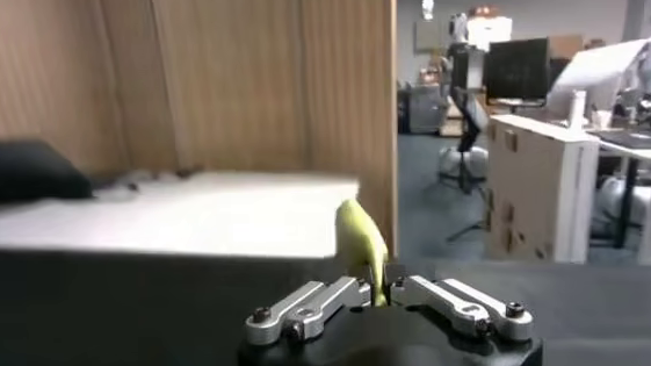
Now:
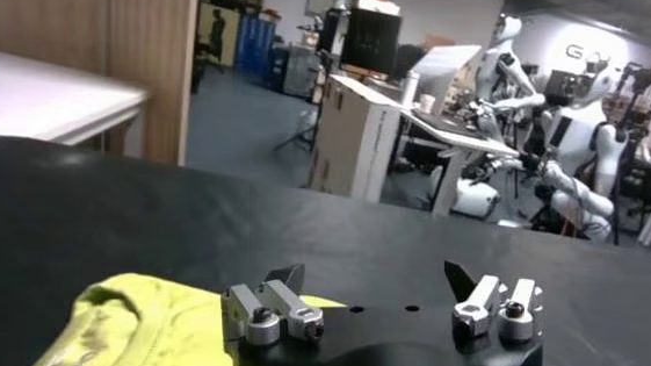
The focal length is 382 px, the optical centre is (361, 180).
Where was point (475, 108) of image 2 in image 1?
[649, 107]
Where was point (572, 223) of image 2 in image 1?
out of view
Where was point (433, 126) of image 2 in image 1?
[627, 146]
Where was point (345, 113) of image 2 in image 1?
[525, 155]
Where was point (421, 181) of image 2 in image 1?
hidden
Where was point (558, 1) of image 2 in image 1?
out of view
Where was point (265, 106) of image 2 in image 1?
[401, 150]
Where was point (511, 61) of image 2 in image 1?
out of view
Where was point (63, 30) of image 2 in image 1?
[276, 139]
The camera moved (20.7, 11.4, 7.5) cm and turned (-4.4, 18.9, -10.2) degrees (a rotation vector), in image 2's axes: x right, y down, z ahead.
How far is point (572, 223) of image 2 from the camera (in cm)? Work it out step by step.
Same point in image 1: out of view, so can't triangulate
Depth ≈ 209.3 cm
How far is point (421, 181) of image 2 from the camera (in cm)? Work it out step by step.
Same point in image 1: hidden, so can't triangulate
Depth ≈ 365.8 cm
